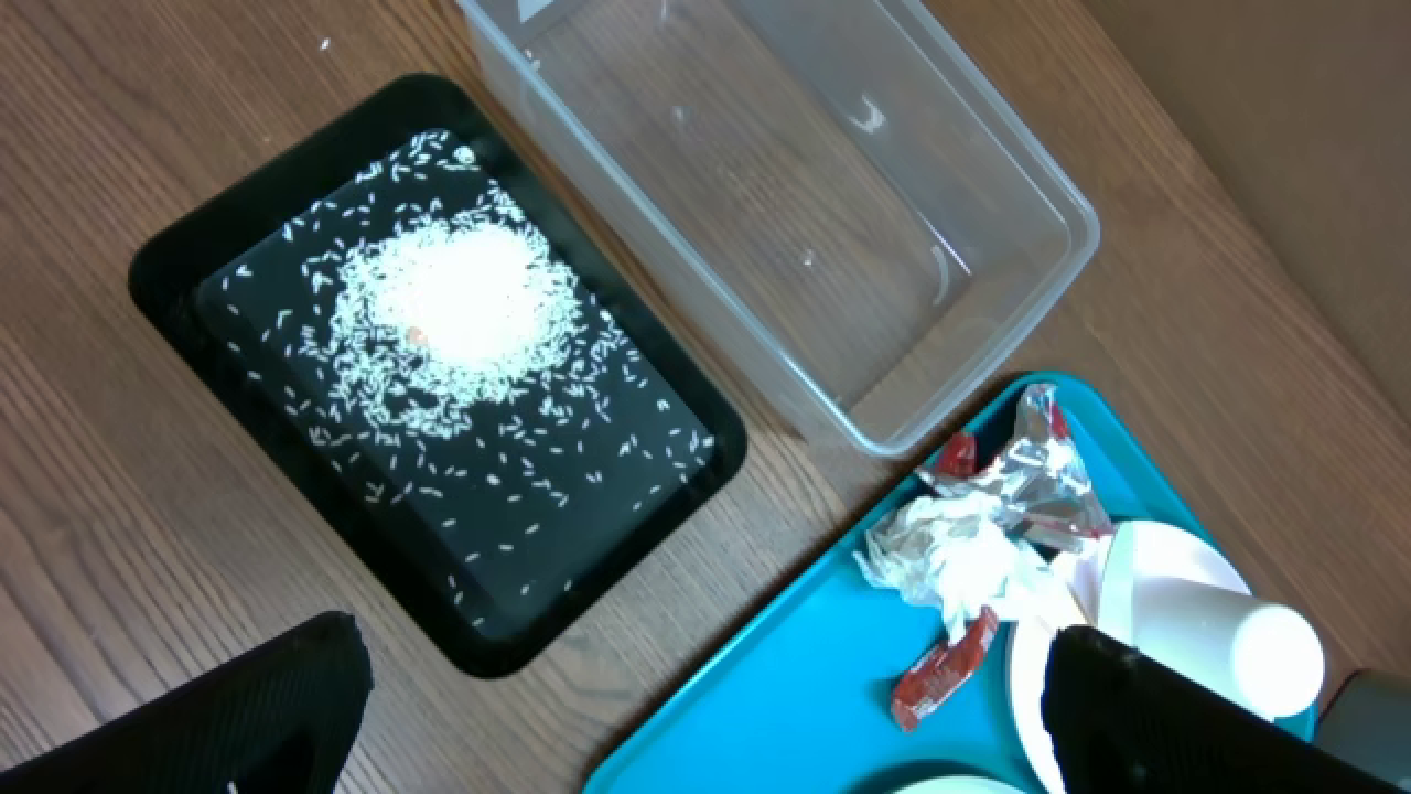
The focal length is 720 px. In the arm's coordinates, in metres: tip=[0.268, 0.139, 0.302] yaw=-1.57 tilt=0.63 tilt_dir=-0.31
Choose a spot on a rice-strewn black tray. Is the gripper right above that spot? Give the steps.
Rice-strewn black tray: pixel (501, 510)
Going straight down, the gripper lands at: (579, 534)
Error right in the image: about -0.042 m
Error up in the image: about 0.012 m
Image right, in the arm's axes = (cos(yaw), sin(yaw)) = (cos(-1.57), sin(-1.57)) = (0.001, -1.000)
Image up, in the arm's axes = (-sin(yaw), cos(yaw)) = (1.000, 0.001)
Move = error right * image right + error up * image up = -0.042 * (0.001, -1.000) + 0.012 * (1.000, 0.001) = (0.012, 0.042) m
Target = tip + move = (0.268, 0.139) + (0.012, 0.042) = (0.280, 0.181) m
Distance to move = sqrt(0.012^2 + 0.042^2) = 0.044 m
Lined up (within 0.02 m)? 0.044 >= 0.02, so no
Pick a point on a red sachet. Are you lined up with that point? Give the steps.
Red sachet: pixel (942, 671)
Going straight down, the gripper lands at: (579, 534)
Error right in the image: about 0.206 m
Error up in the image: about -0.076 m
Image right, in the arm's axes = (cos(yaw), sin(yaw)) = (cos(-1.57), sin(-1.57)) = (0.001, -1.000)
Image up, in the arm's axes = (-sin(yaw), cos(yaw)) = (1.000, 0.001)
Move = error right * image right + error up * image up = 0.206 * (0.001, -1.000) + (-0.076) * (1.000, 0.001) = (-0.076, -0.206) m
Target = tip + move = (0.268, 0.139) + (-0.076, -0.206) = (0.192, -0.067) m
Distance to move = sqrt((-0.076)^2 + (-0.206)^2) = 0.220 m
Lined up (within 0.02 m)? 0.220 >= 0.02, so no
